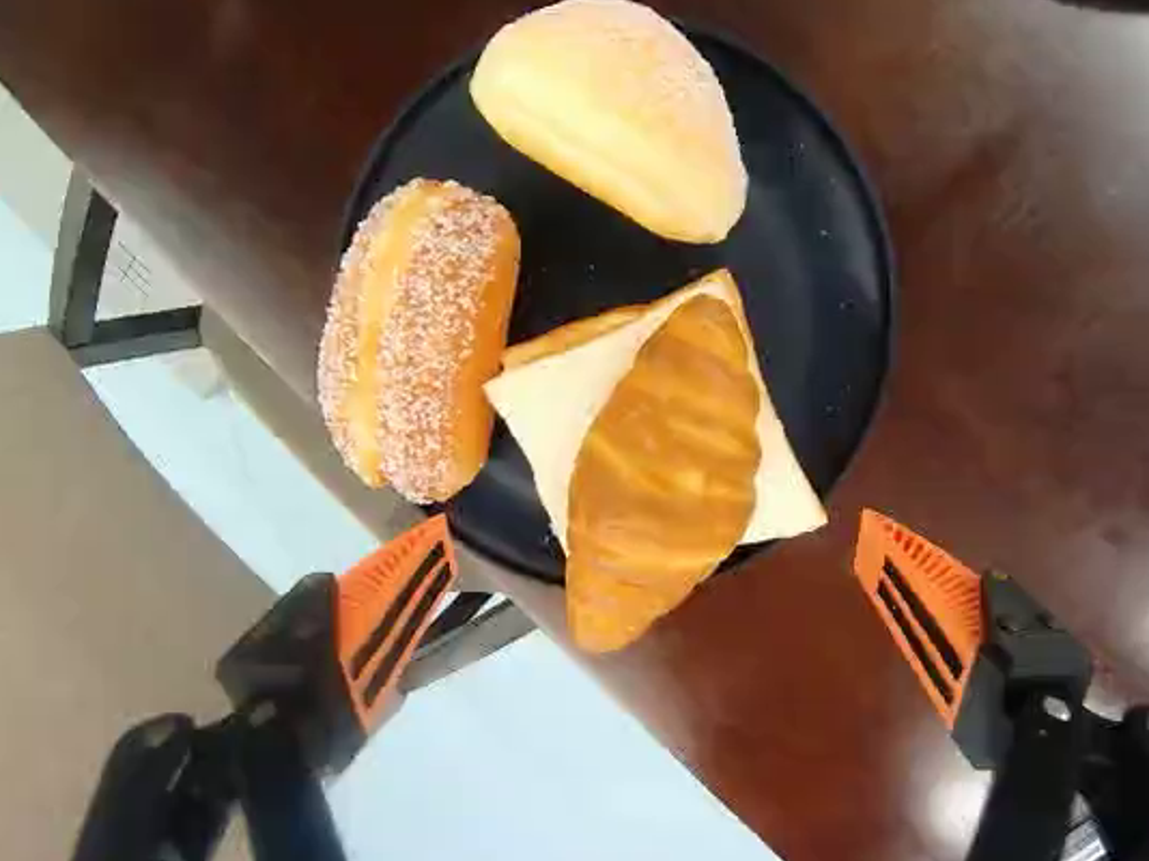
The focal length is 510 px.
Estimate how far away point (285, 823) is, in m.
0.085
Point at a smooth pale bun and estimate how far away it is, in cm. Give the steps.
Location: (594, 85)
Edges: (501, 30), (746, 177)
Size in pixels = √((746 - 501)² + (177 - 30)²) = 286 px
Real size ≈ 10.1 cm
Distance from the camera = focal length · real size / size in pixels = 510 · 10.1 / 286 = 18.0 cm
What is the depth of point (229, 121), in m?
0.248
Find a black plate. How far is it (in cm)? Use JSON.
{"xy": [803, 252], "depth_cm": 22.3}
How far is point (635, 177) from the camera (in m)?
0.182
